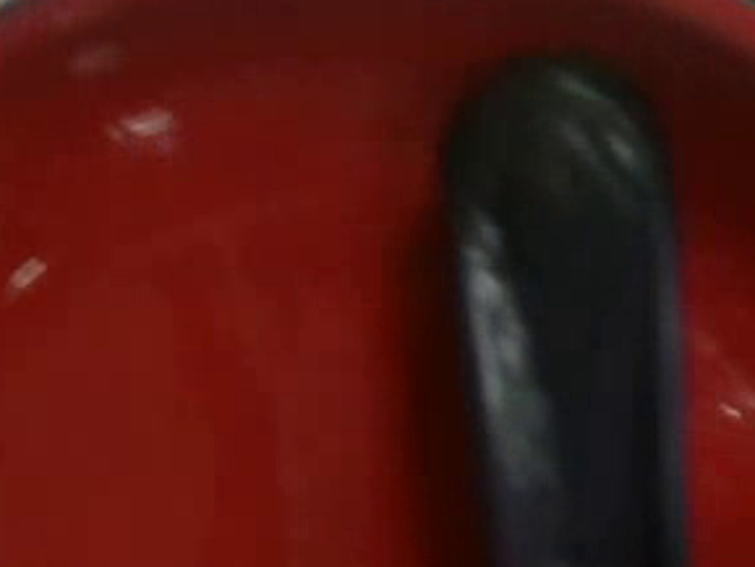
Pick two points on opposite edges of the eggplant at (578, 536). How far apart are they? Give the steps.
True size ~ 3.2 cm
Edges: (490, 544), (685, 527)
Apparent size = sqrt((685 - 490)**2 + (544 - 527)**2) = 196 px
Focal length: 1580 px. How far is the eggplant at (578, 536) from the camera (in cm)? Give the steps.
Depth = focal length * true size / apparent size = 1580 * 3.2 / 196 = 25.8 cm
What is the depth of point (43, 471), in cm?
28.7
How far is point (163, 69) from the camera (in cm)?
28.0
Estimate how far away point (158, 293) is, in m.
0.291
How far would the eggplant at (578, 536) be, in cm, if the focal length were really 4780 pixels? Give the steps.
Depth = focal length * true size / apparent size = 4780 * 3.2 / 196 = 78.0 cm
